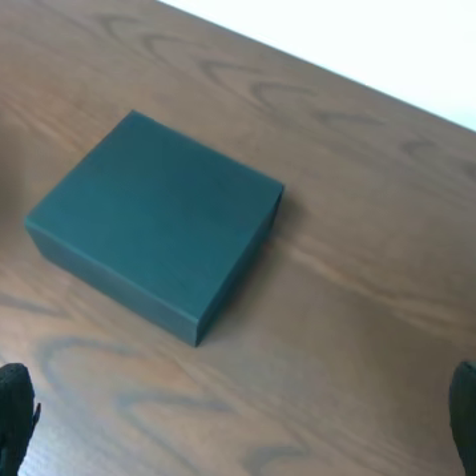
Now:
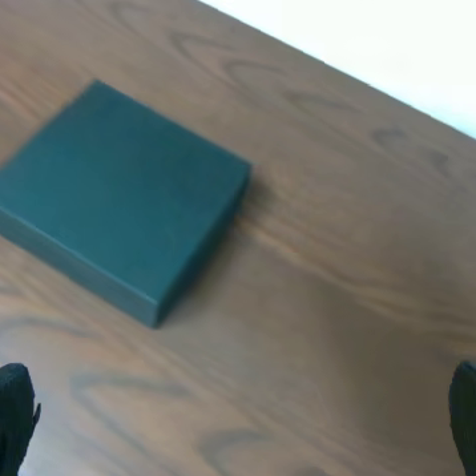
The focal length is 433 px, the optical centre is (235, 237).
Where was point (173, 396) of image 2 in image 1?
[216, 412]
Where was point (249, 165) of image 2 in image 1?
[282, 186]
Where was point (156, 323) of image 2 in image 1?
[197, 342]
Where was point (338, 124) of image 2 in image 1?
[367, 139]
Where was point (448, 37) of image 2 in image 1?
[475, 48]
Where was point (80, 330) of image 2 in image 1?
[125, 349]
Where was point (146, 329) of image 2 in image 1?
[189, 347]
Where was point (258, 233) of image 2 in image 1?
[293, 250]
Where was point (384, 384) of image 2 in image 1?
[426, 398]
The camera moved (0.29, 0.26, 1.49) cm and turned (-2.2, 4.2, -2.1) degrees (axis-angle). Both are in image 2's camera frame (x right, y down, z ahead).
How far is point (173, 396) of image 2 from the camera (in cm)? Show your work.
In image 1: (216, 412)
Lens distortion: small
Corrected for the turn = (216, 412) rotated by (2.2, -4.2, 2.1) degrees = (178, 393)
Parallax in x = 178 - 173 = 5 px, too small to triangulate
Depth ≈ 41.4 cm
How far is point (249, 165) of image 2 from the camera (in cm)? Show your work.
In image 1: (282, 186)
Lens distortion: small
Corrected for the turn = (282, 186) rotated by (2.2, -4.2, 2.1) degrees = (252, 171)
Parallax in y = 171 - 165 = 6 px, too small to triangulate
Depth ≈ 45.1 cm
